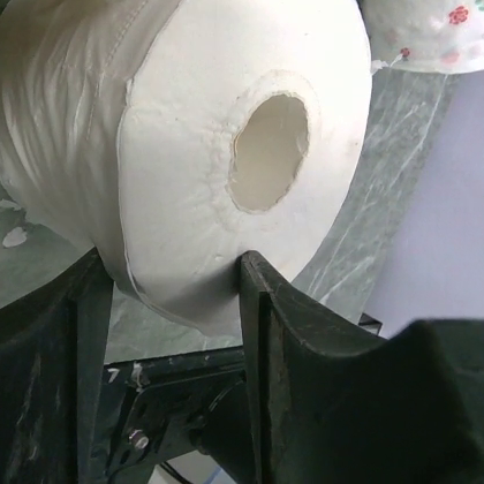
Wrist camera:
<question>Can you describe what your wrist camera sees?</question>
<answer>My black gripper fingers are at the bottom of the view, up against a large white roll-shaped object with a hole in its flat end. It rests on a grey-green surface with pale streaks. Part of a white item with a red floral pattern shows in the top right corner, and there is a plain pale lavender area on the right.</answer>
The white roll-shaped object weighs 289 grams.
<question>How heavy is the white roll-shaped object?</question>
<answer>289 grams</answer>
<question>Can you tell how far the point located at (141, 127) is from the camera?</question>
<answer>10.3 cm</answer>
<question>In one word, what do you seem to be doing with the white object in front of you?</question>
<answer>Grasping</answer>
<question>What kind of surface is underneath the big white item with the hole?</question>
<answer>A grey-green, marble-patterned surface</answer>
